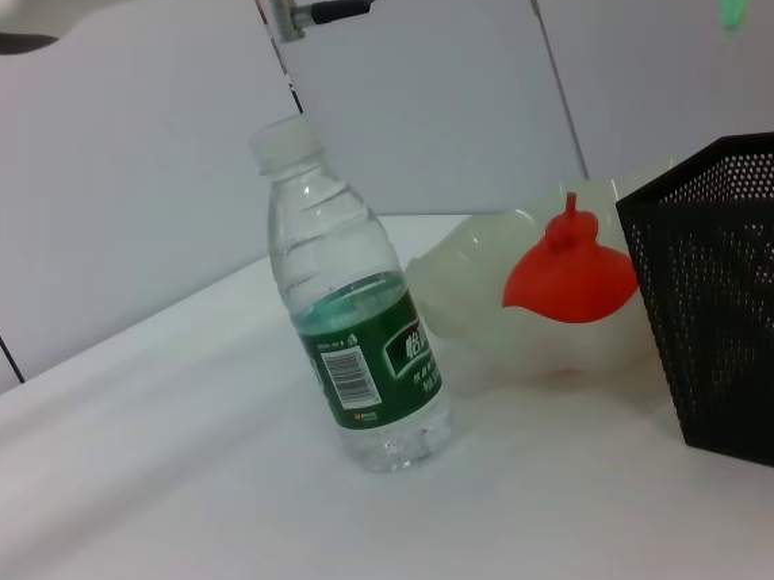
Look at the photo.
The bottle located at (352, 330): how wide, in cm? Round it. 6 centimeters
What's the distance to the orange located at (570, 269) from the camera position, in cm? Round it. 43 centimeters
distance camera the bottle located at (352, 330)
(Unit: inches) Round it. 15 inches
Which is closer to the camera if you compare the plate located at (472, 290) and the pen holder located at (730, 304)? the pen holder
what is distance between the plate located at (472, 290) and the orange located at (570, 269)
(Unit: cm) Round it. 10 centimeters
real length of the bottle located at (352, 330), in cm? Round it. 18 centimeters
